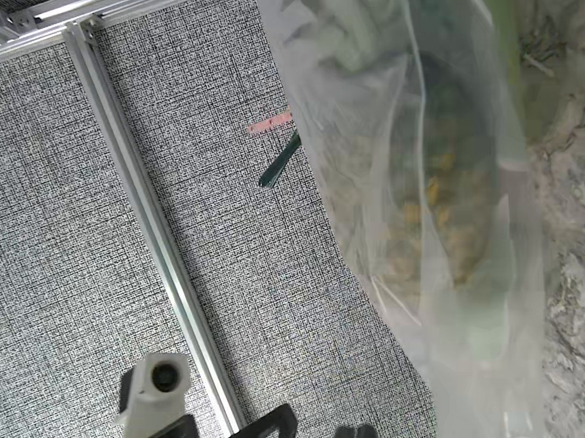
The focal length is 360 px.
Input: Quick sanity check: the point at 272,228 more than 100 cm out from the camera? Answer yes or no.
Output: no
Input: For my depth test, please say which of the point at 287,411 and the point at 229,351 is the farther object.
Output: point at 229,351
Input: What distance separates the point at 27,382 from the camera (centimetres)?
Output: 68.9
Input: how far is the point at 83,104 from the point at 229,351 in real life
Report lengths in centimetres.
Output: 45.1
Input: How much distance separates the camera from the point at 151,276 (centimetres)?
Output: 66.5
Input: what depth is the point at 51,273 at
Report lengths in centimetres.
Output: 68.1
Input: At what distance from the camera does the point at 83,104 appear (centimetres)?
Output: 67.2
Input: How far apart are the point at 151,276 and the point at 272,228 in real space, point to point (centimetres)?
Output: 21.5
